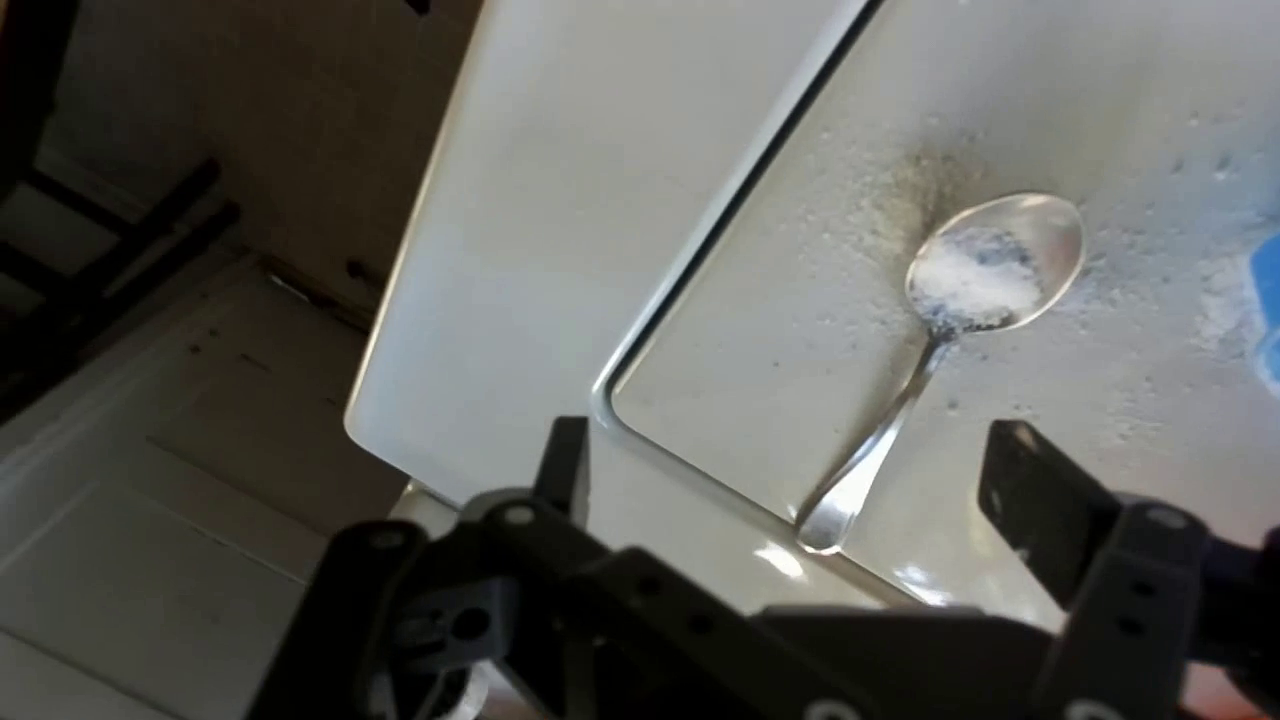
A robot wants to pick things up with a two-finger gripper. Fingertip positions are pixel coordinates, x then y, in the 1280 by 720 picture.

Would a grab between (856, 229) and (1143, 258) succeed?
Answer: Yes

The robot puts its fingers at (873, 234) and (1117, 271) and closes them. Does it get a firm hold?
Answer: Yes

